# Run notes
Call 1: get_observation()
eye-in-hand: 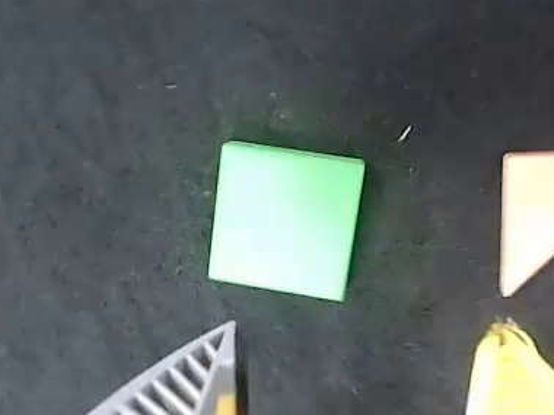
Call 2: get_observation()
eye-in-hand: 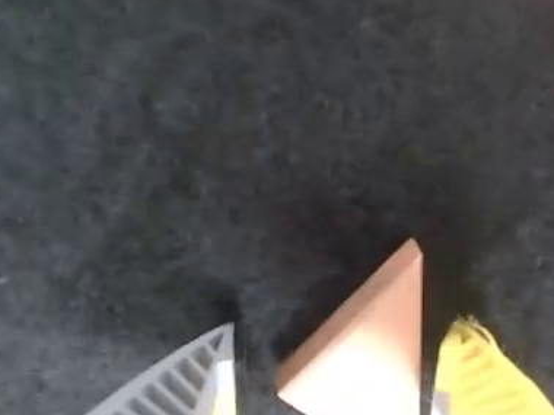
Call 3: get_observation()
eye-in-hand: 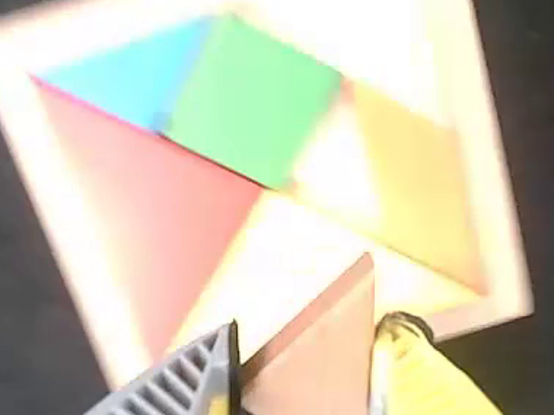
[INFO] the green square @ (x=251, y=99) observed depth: 17.7 centimetres
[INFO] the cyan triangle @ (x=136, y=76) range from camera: 17.6 centimetres
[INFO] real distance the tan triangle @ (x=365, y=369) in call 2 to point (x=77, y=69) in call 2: 6.7 centimetres
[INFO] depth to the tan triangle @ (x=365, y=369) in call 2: 11.2 centimetres
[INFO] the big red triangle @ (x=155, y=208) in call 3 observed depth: 18.6 centimetres
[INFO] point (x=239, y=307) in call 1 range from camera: 17.8 centimetres
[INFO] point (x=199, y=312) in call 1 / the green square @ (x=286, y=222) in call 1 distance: 3.8 centimetres
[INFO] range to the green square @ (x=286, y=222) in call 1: 16.4 centimetres
